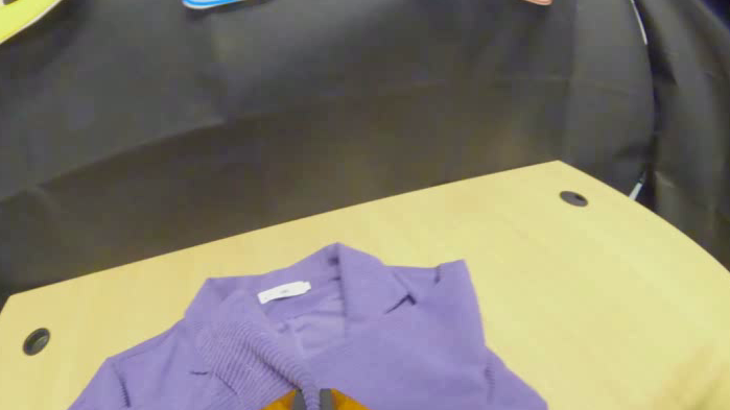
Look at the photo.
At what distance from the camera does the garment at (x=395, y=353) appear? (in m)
0.244
